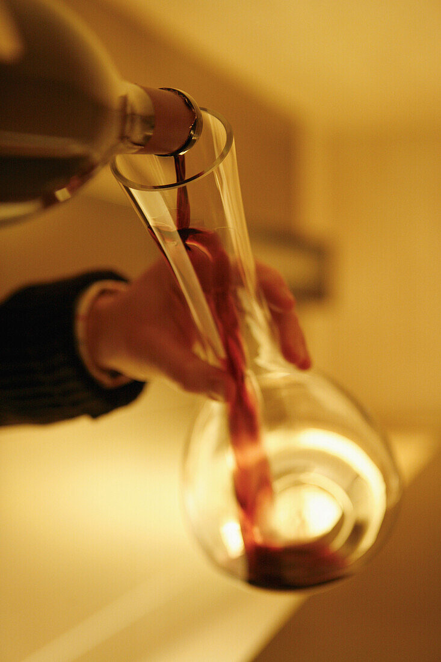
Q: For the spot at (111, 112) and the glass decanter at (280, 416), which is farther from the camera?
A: The glass decanter at (280, 416).
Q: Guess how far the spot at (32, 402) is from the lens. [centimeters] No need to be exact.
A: Approximately 55cm.
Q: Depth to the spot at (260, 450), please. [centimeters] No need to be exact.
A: Approximately 44cm.
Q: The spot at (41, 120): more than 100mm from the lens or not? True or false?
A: True.
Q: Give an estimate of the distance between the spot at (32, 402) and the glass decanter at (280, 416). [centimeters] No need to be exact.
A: Approximately 20cm.
